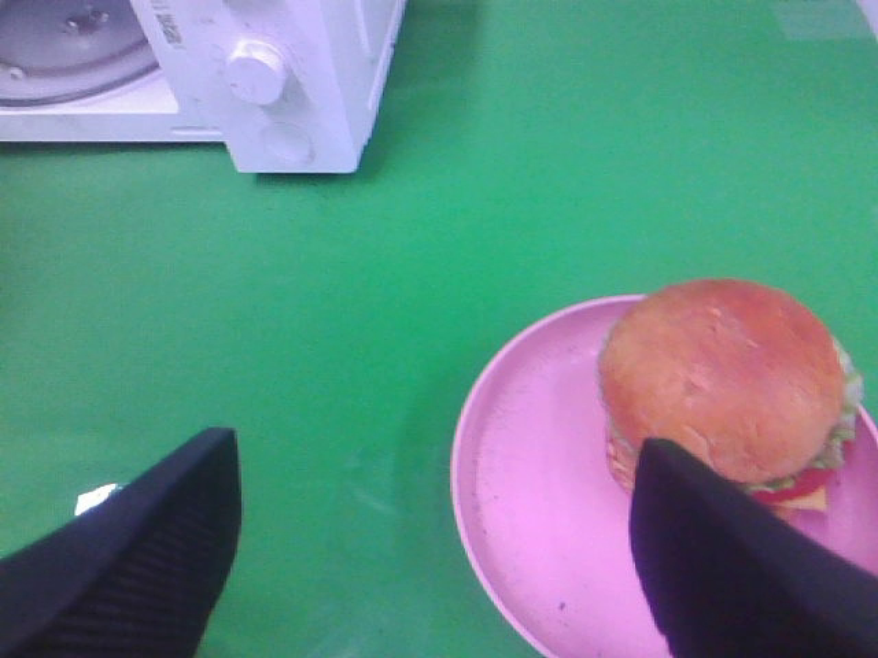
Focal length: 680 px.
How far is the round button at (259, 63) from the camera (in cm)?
42.8
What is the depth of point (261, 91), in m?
0.436
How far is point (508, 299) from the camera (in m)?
0.439
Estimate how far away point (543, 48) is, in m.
0.606
